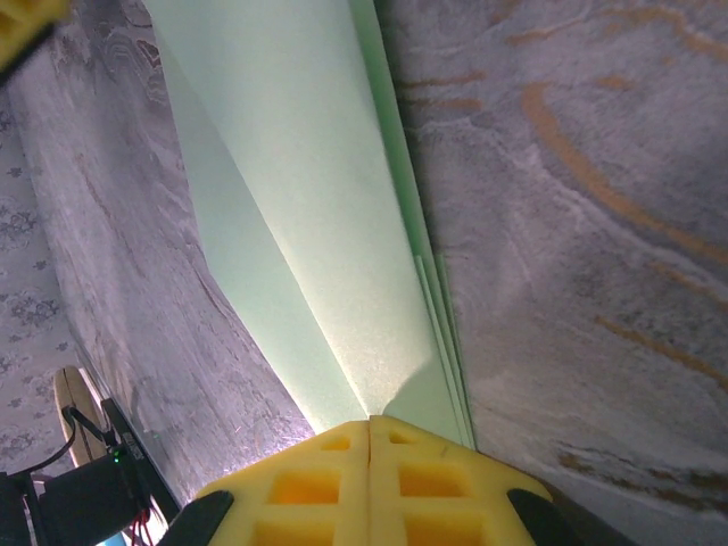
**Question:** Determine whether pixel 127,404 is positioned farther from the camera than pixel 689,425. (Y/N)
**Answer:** Y

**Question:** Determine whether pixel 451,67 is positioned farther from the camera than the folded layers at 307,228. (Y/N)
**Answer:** N

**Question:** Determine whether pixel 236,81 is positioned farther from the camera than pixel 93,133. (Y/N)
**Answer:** N

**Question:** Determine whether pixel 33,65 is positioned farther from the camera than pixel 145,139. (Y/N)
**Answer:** Y

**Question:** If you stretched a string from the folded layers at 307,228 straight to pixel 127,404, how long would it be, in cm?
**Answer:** 35.1 centimetres

